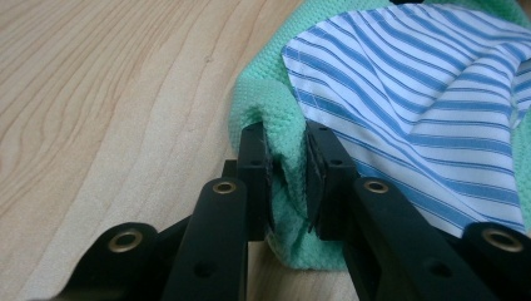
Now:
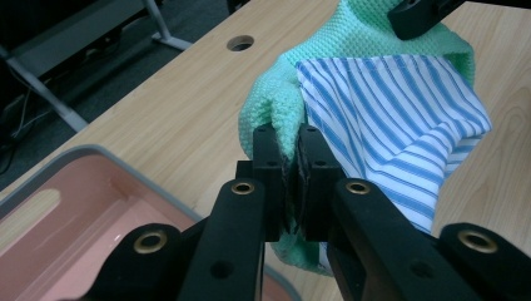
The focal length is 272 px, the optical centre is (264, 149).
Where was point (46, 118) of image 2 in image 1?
out of view
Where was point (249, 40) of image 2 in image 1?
out of view
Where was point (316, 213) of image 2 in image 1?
on the gripper
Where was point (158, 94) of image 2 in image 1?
out of view
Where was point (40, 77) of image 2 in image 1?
out of view
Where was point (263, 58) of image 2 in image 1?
out of view
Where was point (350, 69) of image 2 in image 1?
moved
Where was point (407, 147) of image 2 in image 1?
moved
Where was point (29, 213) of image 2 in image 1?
out of view
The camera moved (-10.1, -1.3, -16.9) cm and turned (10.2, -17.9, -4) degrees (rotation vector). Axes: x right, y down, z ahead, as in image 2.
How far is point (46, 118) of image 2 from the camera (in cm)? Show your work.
Same point in image 1: out of view, so can't triangulate
Estimated depth ≈ 154.5 cm
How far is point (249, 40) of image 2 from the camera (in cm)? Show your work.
Same point in image 1: out of view, so can't triangulate
Estimated depth ≈ 48.1 cm
